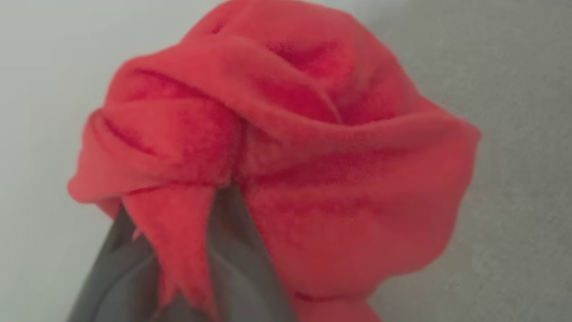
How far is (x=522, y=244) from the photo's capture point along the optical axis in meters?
0.410

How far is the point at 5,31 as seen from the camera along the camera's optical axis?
36.7 centimetres

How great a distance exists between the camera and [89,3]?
0.408 m

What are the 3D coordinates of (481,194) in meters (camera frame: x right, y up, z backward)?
(0.174, -0.030, -0.443)

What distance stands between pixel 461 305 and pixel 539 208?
115mm

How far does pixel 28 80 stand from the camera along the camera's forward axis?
0.403 m

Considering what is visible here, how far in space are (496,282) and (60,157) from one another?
0.438 metres

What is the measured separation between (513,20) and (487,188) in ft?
0.853

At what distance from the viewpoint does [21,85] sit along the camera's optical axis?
0.401m

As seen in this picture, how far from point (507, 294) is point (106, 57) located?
0.426 m

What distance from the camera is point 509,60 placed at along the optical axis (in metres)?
0.544

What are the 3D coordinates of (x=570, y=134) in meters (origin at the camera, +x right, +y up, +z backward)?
(0.265, 0.026, -0.469)

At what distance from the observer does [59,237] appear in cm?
52.4

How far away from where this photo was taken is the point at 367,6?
713mm
